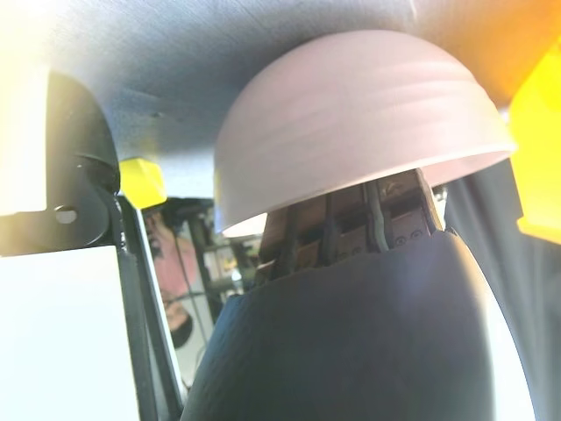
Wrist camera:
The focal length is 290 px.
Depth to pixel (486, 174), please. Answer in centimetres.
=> 83.2
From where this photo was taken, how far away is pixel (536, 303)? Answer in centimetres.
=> 78.2
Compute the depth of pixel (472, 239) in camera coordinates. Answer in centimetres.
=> 85.4
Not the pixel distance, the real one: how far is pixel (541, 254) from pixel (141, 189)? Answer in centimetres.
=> 94.5
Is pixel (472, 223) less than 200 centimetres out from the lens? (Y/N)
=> Y.
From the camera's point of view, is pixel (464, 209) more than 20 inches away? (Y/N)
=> Y.
